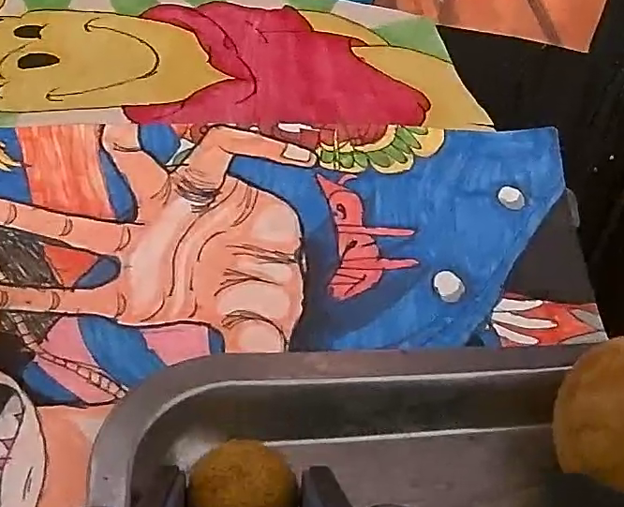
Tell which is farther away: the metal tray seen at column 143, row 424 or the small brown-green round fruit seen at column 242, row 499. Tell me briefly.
The metal tray, by depth.
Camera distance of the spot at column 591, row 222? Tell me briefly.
About 38.6 inches from the camera.
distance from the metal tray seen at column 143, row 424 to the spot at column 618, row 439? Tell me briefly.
roughly 4.7 inches
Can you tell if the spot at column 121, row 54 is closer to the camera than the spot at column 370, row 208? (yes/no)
No
